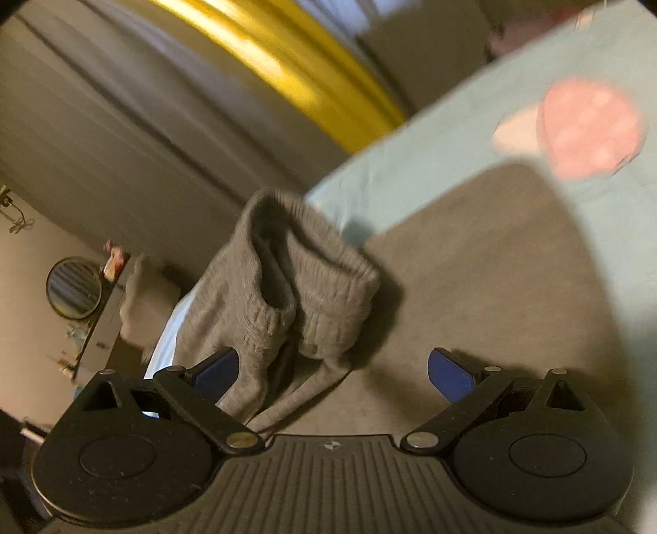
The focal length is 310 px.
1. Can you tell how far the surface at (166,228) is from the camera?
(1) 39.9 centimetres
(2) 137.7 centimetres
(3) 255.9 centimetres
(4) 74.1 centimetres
(2)
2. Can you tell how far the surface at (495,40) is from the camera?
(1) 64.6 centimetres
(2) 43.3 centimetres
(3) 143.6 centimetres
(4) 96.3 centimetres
(1)
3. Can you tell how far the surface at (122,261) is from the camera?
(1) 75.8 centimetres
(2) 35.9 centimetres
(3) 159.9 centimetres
(3)
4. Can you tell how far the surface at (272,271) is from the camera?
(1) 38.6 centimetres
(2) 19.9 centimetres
(2)
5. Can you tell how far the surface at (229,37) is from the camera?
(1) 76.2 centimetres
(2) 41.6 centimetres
(1)
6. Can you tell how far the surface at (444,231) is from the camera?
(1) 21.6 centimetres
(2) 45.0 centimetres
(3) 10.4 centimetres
(1)
